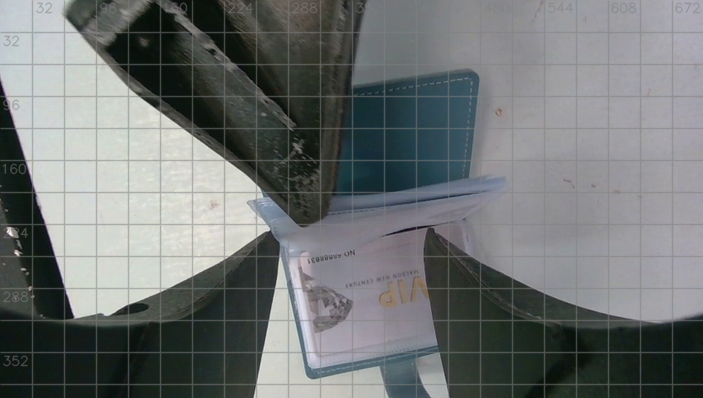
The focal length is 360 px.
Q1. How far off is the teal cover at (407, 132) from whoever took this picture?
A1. That's 167 mm.

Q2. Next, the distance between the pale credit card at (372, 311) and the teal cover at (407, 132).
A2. That's roughly 94 mm.

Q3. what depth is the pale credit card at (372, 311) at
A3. 189 mm from the camera.

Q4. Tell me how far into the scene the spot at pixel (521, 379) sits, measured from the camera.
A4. Roughly 64 mm.

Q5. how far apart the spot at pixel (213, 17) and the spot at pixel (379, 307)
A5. It comes to 151 mm.

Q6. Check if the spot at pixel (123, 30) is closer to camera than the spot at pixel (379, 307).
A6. yep

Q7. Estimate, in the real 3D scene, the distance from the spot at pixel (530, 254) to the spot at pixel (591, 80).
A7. ~102 mm

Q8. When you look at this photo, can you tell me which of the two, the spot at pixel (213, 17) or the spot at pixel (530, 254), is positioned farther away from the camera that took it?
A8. The spot at pixel (530, 254).

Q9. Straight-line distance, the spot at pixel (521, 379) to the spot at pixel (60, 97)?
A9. 228 mm or so.

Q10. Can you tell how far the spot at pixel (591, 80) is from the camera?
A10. That's 196 mm.

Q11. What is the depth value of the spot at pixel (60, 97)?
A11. Depth: 178 mm.

